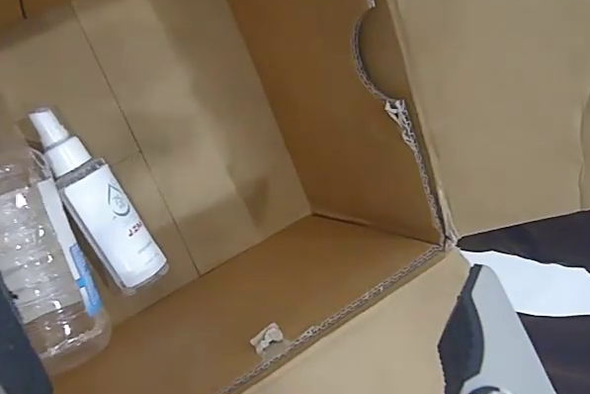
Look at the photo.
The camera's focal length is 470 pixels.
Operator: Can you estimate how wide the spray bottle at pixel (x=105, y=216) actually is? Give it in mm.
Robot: 38
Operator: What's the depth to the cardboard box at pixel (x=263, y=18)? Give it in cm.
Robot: 32.6
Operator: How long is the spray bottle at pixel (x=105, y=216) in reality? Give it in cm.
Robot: 13.8
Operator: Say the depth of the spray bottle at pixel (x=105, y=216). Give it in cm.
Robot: 31.9
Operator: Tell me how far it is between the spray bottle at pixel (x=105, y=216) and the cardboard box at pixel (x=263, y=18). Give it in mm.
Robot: 175
